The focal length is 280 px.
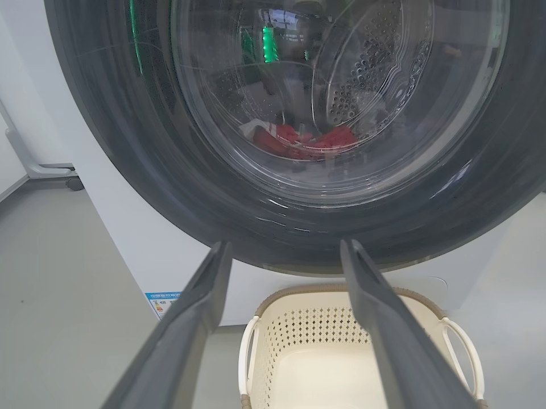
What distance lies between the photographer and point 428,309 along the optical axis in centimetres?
38.8

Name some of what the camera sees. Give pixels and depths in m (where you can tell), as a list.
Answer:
- red clothes [305,142]: 0.384 m
- white washing machine [146,250]: 0.389 m
- caster [71,183]: 0.945 m
- washing machine door [106,142]

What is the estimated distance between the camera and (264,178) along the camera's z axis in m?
0.344

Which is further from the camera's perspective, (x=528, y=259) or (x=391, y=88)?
(x=528, y=259)

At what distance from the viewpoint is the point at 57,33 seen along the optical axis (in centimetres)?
18.3

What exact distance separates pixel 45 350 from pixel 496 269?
93.5 centimetres

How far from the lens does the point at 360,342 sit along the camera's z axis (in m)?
0.463

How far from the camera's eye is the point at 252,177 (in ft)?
1.120

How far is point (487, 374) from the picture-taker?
16.99 inches

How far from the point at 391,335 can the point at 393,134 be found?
32.3 centimetres

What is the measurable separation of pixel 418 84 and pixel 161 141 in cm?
29.1

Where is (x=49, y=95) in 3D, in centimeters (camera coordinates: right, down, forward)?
(-21.4, -10.4, 26.2)

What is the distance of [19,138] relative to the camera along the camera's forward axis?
33.89 inches

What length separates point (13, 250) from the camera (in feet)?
2.402

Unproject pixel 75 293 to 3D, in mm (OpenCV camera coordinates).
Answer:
(-428, 194, 607)

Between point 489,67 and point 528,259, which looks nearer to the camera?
point 489,67

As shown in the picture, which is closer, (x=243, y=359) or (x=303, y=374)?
(x=243, y=359)

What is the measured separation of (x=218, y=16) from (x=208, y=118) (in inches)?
3.92
